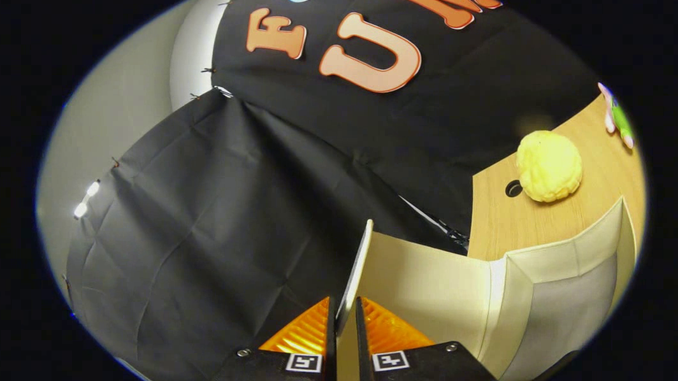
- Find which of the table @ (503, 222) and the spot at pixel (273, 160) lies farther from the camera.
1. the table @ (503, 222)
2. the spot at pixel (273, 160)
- 2
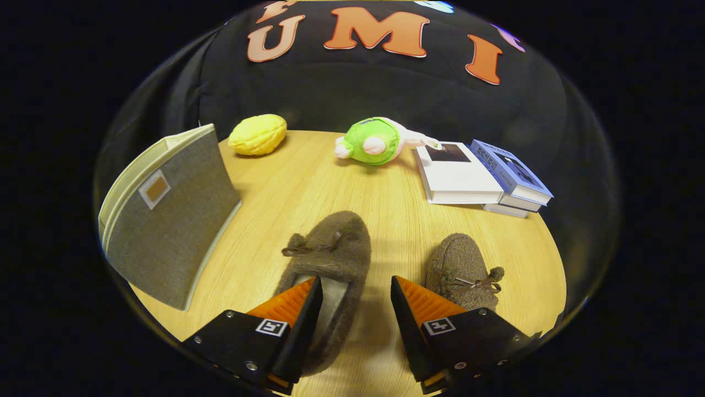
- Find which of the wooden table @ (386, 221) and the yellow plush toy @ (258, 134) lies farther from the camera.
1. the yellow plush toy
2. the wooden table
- 1
